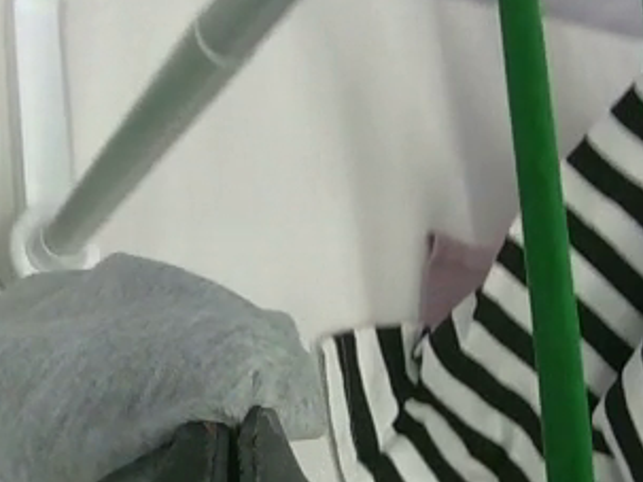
Input: Depth ordering question: point (196, 69) in front of point (60, 449) relative to the camera?
Output: No.
Input: Looking at this photo, would you say point (597, 37) is nearer to the camera than point (440, 183)?
Output: No.
Input: is point (472, 20) closer than 120 centimetres to the camera
Output: Yes.
Input: Measure point (196, 69) to point (11, 81), straight line. Answer in centimeters. Write numbers in words.
Output: Twenty-seven centimetres.
Input: Need the closer of point (11, 81) and point (359, 9) to the camera.
Output: Point (11, 81).
Input: what's the real distance point (597, 37) to point (359, 9)
Answer in centimeters. Write numbers in words.
Output: Twenty-seven centimetres.
